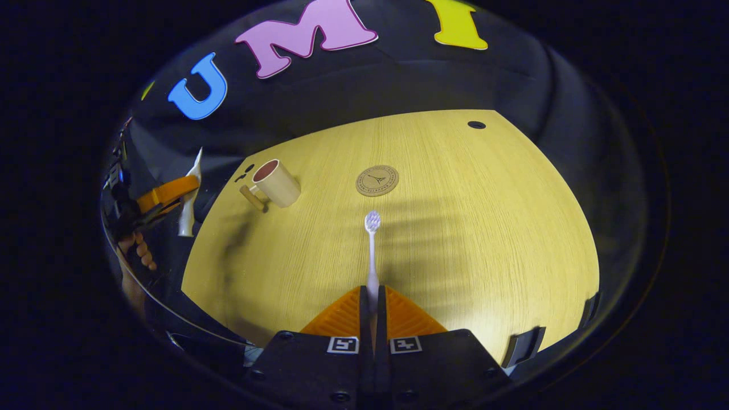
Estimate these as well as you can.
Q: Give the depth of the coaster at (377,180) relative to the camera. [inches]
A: approx. 15.0in
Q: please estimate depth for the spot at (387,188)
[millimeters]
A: approx. 359mm
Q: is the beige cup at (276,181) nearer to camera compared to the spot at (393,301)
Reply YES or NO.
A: NO
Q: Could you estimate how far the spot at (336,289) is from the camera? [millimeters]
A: approx. 257mm
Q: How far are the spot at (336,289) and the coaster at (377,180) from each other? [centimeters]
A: approx. 25.2cm
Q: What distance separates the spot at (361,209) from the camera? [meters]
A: approx. 0.346m
